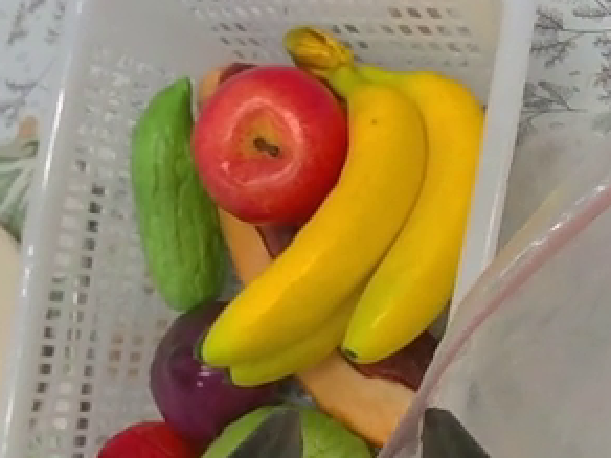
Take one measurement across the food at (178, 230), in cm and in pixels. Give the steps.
Real size ~ 11.4 cm
Endpoints: (152, 101), (194, 304)
Size in the image = sqrt((194 - 152)**2 + (304 - 101)**2) = 207 px
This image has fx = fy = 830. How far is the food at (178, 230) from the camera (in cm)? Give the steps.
Depth = focal length * real size / size in the image = 830 * 11.4 / 207 = 45.7 cm
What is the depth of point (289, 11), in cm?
40.4
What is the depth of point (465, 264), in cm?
32.4
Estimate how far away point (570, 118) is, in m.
0.412
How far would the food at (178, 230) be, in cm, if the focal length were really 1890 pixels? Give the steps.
Depth = focal length * real size / size in the image = 1890 * 11.4 / 207 = 104.1 cm
